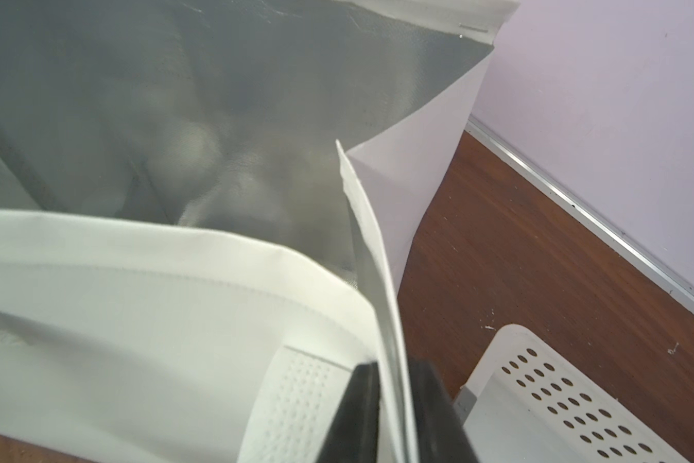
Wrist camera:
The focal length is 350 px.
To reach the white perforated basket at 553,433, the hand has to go right.
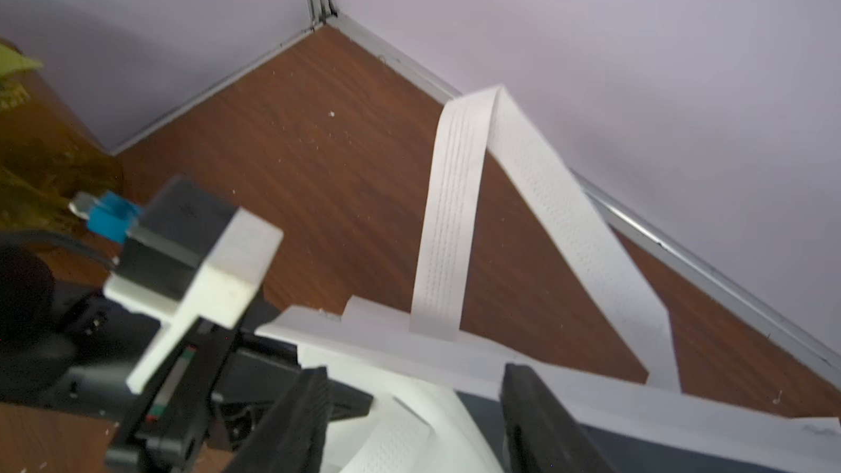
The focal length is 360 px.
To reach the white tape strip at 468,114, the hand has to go right.
